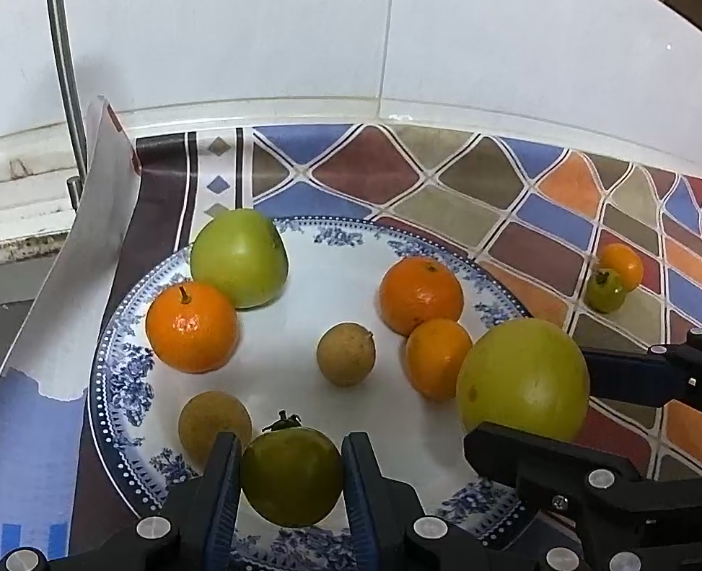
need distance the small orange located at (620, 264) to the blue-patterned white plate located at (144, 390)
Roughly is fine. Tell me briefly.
My estimate is 31 centimetres.
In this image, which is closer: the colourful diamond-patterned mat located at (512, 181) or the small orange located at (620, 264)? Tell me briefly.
The small orange is closer.
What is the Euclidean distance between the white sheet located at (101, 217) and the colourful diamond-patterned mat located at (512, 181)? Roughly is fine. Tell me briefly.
Looks like 34 centimetres.
